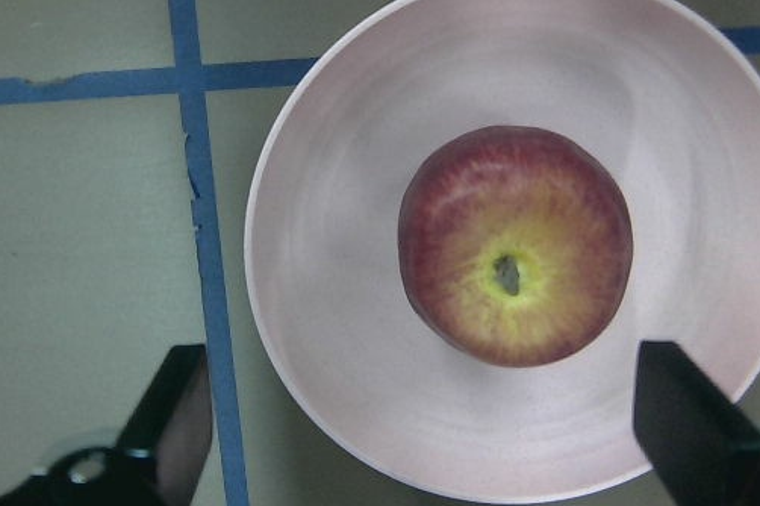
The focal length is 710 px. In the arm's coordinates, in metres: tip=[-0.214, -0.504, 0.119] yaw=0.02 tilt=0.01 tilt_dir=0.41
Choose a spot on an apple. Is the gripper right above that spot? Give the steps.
Apple: pixel (517, 231)
Going straight down, the gripper lands at: (410, 280)
Gap right in the picture ~ 0.030 m
Gap up in the picture ~ 0.016 m
Picture right, in the arm's axes = (cos(yaw), sin(yaw)) = (cos(0.02), sin(0.02)) = (1.000, 0.020)
Picture up, in the arm's axes = (-sin(yaw), cos(yaw)) = (-0.020, 1.000)
Move = gap right * picture right + gap up * picture up = 0.030 * (1.000, 0.020) + 0.016 * (-0.020, 1.000) = (0.030, 0.017) m
Goal = tip + move = (-0.214, -0.504) + (0.030, 0.017) = (-0.184, -0.487) m
Length of the move = sqrt(0.030**2 + 0.017**2) = 0.034 m
Lined up (within 0.02 m)? 0.034 >= 0.02, so no
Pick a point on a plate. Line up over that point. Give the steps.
Plate: pixel (585, 55)
Going straight down, the gripper lands at: (410, 280)
Gap right in the picture ~ 0.064 m
Gap up in the picture ~ 0.065 m
Picture right, in the arm's axes = (cos(yaw), sin(yaw)) = (cos(0.02), sin(0.02)) = (1.000, 0.020)
Picture up, in the arm's axes = (-sin(yaw), cos(yaw)) = (-0.020, 1.000)
Move = gap right * picture right + gap up * picture up = 0.064 * (1.000, 0.020) + 0.065 * (-0.020, 1.000) = (0.063, 0.066) m
Goal = tip + move = (-0.214, -0.504) + (0.063, 0.066) = (-0.151, -0.438) m
Length of the move = sqrt(0.063**2 + 0.066**2) = 0.091 m
Lined up before moving (within 0.02 m)? 0.091 >= 0.02, so no
